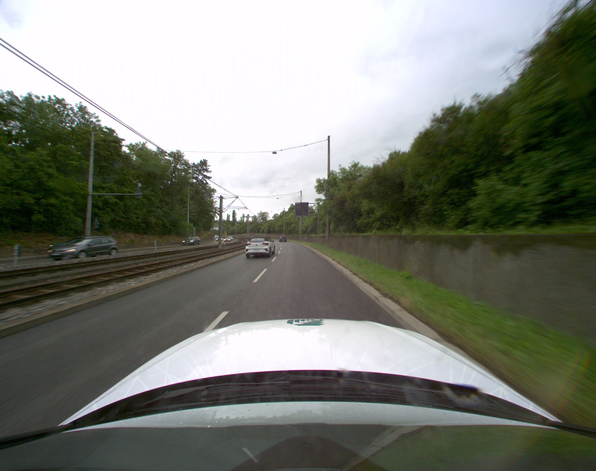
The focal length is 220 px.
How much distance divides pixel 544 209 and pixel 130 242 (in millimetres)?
35749

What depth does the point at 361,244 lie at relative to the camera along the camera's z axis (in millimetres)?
11682

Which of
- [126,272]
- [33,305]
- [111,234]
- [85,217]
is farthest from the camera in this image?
[111,234]

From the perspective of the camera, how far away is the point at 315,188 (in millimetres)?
23997

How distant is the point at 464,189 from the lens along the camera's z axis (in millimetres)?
7128

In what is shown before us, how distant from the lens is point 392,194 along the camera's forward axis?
9527 millimetres

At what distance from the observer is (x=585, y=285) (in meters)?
2.58

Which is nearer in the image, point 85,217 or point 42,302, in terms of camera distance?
point 42,302

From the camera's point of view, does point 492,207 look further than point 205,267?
No

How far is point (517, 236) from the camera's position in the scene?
3453 mm

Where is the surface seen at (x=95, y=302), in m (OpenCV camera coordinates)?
(-4.83, 1.59, 5.21)

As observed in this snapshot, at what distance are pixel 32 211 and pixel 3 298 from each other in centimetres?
1971

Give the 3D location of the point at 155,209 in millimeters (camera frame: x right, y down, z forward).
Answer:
(-22076, -3727, 33623)

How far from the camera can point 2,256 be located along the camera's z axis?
15749 millimetres

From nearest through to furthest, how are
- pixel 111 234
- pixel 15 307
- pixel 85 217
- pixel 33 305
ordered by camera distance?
pixel 15 307
pixel 33 305
pixel 85 217
pixel 111 234

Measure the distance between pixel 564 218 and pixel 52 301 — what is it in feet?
39.1

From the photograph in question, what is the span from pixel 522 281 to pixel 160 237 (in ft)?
139

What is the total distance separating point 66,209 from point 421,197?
30.0 metres

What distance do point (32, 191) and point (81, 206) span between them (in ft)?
14.6

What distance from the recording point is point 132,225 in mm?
30656

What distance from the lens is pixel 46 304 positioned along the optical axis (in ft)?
15.8

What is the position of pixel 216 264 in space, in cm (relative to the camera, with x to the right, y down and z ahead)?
(-485, 168, 1258)

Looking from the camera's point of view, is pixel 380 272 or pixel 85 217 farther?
pixel 85 217
